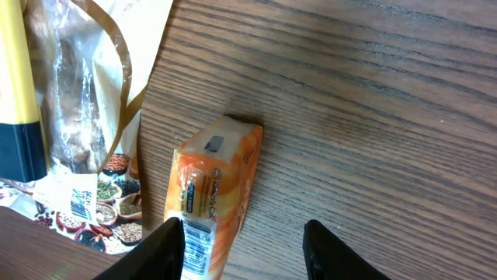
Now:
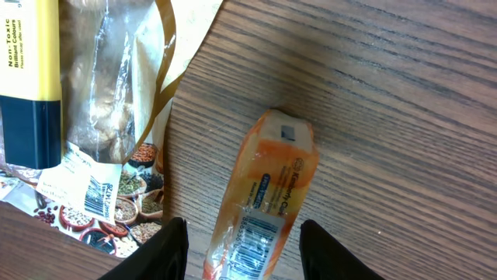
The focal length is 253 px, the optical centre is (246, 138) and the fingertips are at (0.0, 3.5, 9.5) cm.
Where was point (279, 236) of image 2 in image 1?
[215, 236]
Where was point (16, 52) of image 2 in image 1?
out of view
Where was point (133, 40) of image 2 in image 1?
[91, 64]
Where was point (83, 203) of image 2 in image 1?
[70, 208]
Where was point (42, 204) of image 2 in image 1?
[41, 209]
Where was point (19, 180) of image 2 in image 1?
[19, 190]
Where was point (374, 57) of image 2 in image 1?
[312, 59]
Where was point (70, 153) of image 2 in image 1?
[55, 166]
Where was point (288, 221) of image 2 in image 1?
[220, 223]
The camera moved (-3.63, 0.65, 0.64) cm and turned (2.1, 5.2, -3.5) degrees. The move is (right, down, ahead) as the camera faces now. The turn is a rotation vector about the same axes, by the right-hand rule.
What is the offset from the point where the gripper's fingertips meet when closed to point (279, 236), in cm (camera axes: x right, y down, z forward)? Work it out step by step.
Match in image 1: (215, 236)
Lens distortion: small
With the camera's turn undone = (215, 236) rotated by (-2.1, -5.2, 3.5) degrees = (184, 246)
Shift in x = 184 − 279 = -95 px
Pixels from centre = 184 − 246 = -62 px
Depth = (focal length × move right − pixels from centre × move ahead) / shift = (253 × (-3.63) − (-62) × 0.64) / (-95) = (-918.39 − (-39.68)) / (-95) = -878.71 / (-95) = 9.2 cm
Right of the camera = (x − centre x) × depth / focal length = (279 − 246) × 9.2 / 253 = 1.2 cm
Down from the camera = (y − centre y) × depth / focal length = (236 − 138) × 9.2 / 253 = 3.6 cm
Offset = (right, down, depth) − fingertips = (1.2, 3.6, 9.2) − (0.0, 3.5, 9.5) = (1.2, 0.1, -0.3) cm
Would closing now pinch that exact spot? yes
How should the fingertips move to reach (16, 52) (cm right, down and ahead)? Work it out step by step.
Match in image 1: out of view, so can't triangulate
Estimated depth ≈ 11.0 cm
Right of the camera = (x − centre x) × depth / focal length = (16 − 246) × 11.0 / 253 = -10.0 cm
Down from the camera = (y − centre y) × depth / focal length = (52 − 138) × 11.0 / 253 = -3.7 cm
Offset = (right, down, depth) − fingertips = (-10.0, -3.7, 11.0) − (0.0, 3.5, 9.5) = (-10.0, -7.2, 1.5) cm
Would closing now pinch that exact spot? no
